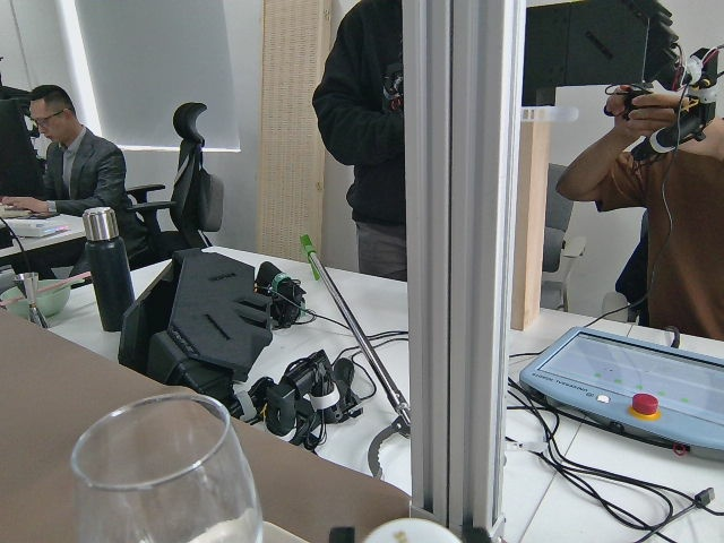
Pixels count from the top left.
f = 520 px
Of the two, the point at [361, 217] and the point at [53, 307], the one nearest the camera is the point at [53, 307].
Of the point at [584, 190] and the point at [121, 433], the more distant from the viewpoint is the point at [584, 190].
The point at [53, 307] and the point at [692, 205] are 1.39 m apart.
